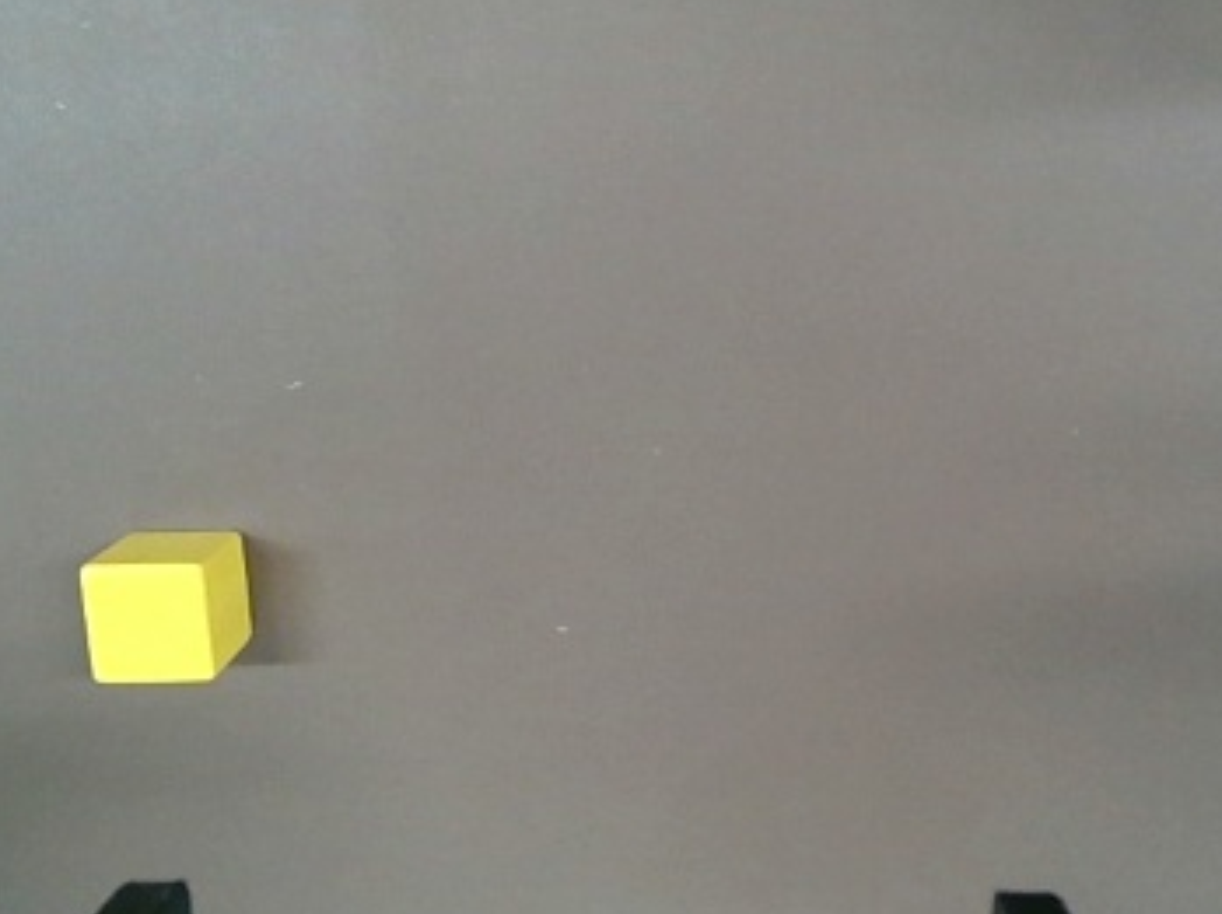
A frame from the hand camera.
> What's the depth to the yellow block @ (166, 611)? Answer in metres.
approx. 0.528 metres
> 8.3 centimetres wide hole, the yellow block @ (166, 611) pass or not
yes
